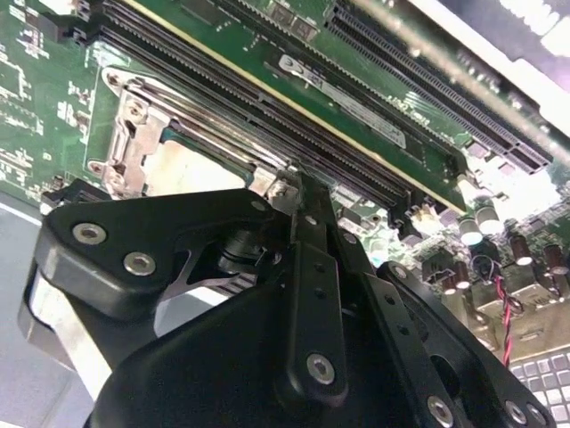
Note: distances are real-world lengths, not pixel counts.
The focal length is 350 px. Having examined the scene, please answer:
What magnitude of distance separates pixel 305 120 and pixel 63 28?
3.36 inches

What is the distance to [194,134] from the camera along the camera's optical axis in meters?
0.147

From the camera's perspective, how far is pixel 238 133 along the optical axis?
0.145 m

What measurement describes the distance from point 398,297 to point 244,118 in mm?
88

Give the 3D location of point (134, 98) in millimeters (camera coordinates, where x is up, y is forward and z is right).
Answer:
(45, 140, -60)

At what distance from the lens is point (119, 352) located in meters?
0.064

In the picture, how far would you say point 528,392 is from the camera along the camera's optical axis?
0.277 feet

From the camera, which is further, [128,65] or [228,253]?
[128,65]

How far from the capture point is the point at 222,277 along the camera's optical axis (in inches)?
4.27

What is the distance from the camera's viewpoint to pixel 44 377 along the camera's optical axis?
175 mm

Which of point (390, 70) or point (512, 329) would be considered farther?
point (512, 329)

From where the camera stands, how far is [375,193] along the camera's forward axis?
150mm

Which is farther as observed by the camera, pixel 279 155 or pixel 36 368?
pixel 36 368

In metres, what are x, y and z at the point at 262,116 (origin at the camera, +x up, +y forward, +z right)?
(0.038, 0.138, -0.008)

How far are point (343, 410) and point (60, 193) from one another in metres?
0.178

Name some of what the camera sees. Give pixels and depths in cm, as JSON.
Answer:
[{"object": "cpu", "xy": [189, 168], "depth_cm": 15.7}]

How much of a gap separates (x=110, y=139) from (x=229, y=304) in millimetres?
124

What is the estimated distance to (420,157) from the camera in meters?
0.123
